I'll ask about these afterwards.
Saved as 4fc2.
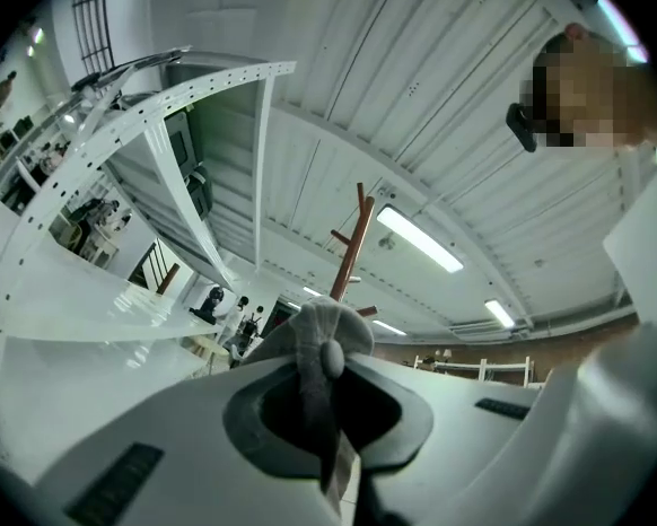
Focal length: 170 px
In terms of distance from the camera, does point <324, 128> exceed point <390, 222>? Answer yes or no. no
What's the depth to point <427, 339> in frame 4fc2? 4.33 metres
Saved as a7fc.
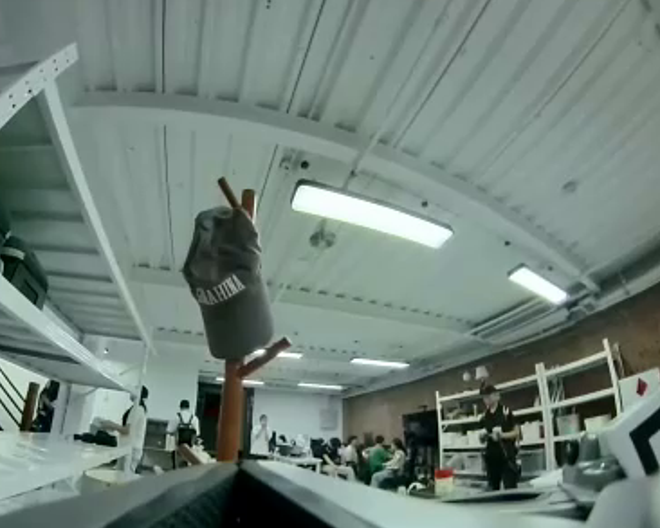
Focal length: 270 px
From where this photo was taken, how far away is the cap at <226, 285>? 0.36 metres
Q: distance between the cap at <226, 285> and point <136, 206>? 2.07 metres
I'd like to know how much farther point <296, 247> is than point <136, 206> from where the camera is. 0.72 metres
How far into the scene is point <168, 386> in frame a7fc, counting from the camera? 4.14 metres
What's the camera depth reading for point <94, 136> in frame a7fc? 1.29 metres
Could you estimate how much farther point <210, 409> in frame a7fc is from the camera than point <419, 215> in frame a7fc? 3.08 metres
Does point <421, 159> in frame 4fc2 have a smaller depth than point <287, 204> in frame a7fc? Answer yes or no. yes
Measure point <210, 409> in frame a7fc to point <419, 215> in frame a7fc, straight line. 5.57 metres
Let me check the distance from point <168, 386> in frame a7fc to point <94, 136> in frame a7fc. 4.58 metres
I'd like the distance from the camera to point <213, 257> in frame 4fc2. 0.70 metres
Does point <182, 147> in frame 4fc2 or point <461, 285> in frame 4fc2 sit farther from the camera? point <461, 285> in frame 4fc2
